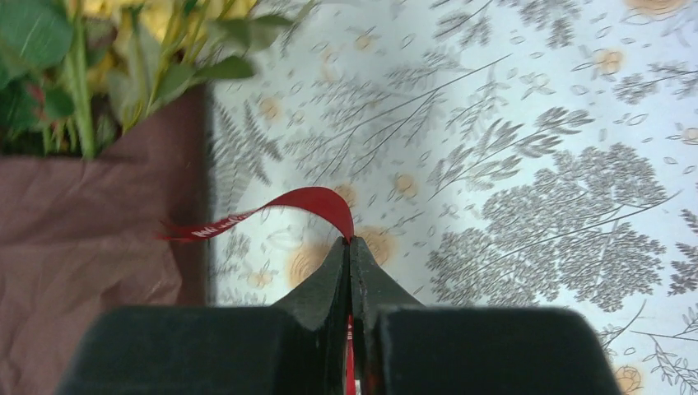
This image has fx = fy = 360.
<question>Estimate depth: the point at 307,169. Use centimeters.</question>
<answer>It's roughly 24.7 cm from the lens.</answer>
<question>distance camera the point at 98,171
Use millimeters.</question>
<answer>The camera is 204 mm from the point at 98,171.</answer>
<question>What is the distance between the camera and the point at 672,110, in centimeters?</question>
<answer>That's 21.3 cm.</answer>
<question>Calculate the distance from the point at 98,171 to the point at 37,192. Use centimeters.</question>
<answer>It comes to 3.1 cm.</answer>
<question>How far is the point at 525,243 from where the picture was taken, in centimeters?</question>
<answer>The camera is 23.1 cm from the point at 525,243.</answer>
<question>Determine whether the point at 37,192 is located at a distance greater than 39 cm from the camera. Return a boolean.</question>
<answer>false</answer>
